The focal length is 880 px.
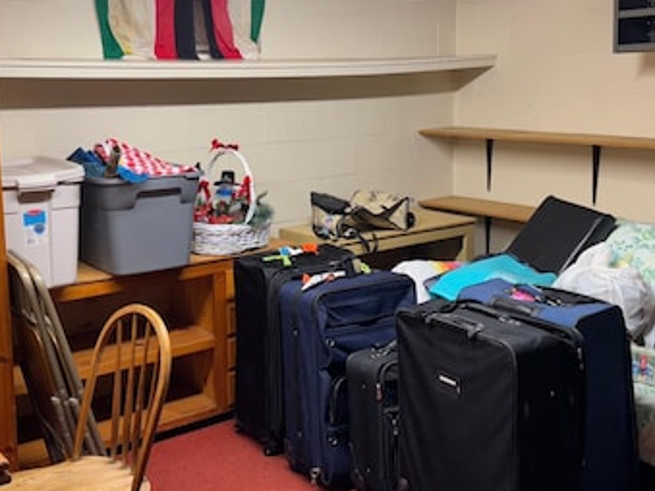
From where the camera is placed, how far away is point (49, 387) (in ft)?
9.26

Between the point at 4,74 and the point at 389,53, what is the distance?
7.17ft

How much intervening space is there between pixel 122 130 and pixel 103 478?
1.87 metres

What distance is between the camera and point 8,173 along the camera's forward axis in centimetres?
313

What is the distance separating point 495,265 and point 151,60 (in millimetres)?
1747

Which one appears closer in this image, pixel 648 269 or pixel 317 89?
pixel 648 269

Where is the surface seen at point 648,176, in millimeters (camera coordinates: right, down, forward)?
(1518, -328, 4227)

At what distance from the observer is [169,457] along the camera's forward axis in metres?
3.52

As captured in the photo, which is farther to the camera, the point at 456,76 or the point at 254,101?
the point at 456,76

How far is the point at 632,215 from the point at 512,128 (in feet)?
2.66

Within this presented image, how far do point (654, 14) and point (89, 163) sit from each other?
2.46 meters

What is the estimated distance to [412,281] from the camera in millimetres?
3537

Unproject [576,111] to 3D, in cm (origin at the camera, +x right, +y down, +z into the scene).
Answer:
(125, -68, 446)

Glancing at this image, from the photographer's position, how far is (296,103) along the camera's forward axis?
442 cm

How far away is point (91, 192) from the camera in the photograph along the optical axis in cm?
332

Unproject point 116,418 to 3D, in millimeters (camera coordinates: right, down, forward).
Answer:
(-649, 531, 2696)

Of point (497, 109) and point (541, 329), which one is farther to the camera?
point (497, 109)

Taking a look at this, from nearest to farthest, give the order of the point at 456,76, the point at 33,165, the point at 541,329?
the point at 541,329 < the point at 33,165 < the point at 456,76

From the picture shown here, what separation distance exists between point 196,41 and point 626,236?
83.6 inches

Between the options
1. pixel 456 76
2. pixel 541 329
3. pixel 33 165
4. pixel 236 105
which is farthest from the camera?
pixel 456 76

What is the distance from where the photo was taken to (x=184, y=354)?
3.75 m

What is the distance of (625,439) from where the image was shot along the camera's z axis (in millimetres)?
2816

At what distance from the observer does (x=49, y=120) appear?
3.66 metres
